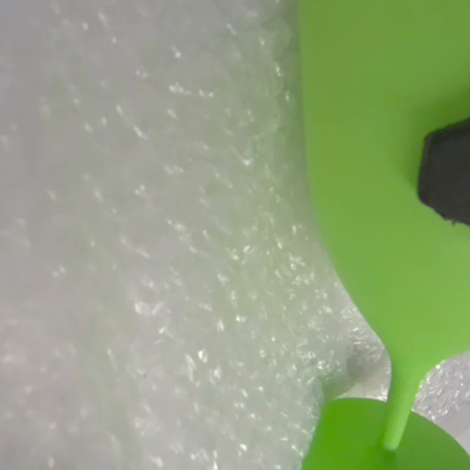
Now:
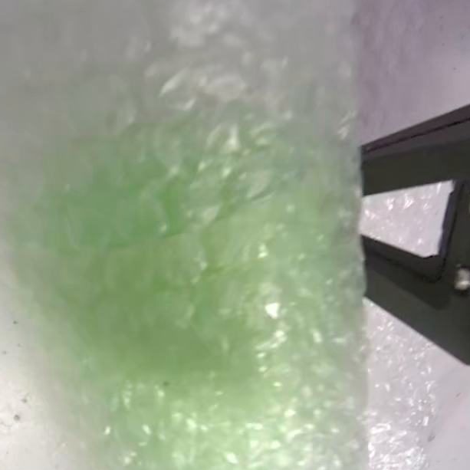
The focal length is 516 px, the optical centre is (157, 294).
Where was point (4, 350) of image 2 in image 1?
hidden
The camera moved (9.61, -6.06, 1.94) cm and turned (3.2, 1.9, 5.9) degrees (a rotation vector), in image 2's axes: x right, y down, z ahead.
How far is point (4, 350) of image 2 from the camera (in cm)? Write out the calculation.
Same point in image 1: hidden, so can't triangulate
Estimated depth: about 16.9 cm
